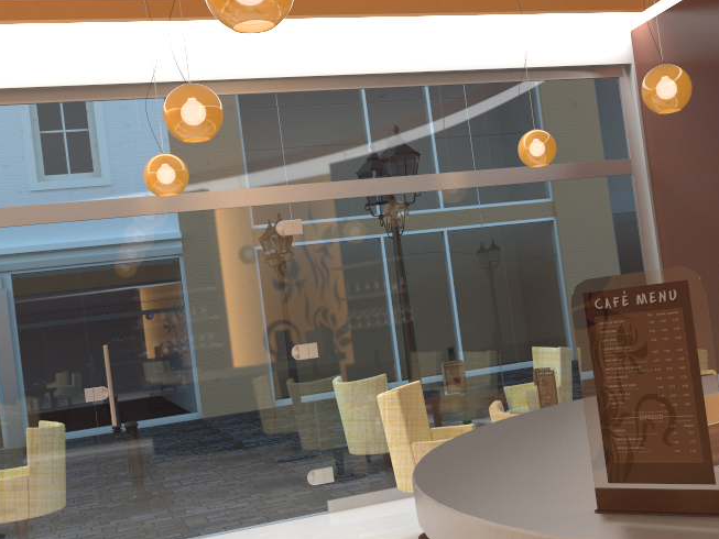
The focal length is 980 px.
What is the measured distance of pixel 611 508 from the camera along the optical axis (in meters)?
1.70

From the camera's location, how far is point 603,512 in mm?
1691

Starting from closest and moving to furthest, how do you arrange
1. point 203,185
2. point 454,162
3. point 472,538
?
point 472,538 → point 203,185 → point 454,162

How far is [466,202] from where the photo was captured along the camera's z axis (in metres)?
8.31

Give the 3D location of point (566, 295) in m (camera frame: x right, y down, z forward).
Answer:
(1.82, 0.23, 8.50)

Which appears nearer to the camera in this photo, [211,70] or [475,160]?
[211,70]

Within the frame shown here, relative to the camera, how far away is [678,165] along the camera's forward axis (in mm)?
8271

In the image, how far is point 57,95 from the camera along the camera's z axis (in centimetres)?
751

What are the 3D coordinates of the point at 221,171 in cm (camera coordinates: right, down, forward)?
(-108, -77, 779)

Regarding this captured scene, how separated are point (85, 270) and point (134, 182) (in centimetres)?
76

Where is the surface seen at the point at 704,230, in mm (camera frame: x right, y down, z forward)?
(2895, -330, 8018)

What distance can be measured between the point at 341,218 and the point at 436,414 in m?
1.80

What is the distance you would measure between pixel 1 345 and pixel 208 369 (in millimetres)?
1480

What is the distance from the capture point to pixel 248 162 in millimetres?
7854

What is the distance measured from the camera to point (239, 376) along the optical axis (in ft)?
25.2

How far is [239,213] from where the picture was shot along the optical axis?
307 inches

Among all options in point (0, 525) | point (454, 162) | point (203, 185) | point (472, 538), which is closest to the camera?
point (472, 538)

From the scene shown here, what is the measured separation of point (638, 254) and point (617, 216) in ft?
1.32

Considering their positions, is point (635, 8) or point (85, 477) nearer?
point (85, 477)

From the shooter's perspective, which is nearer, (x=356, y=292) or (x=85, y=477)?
(x=85, y=477)

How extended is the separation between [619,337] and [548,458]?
75 centimetres

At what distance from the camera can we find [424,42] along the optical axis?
8246mm

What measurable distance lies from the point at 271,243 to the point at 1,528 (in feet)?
9.34
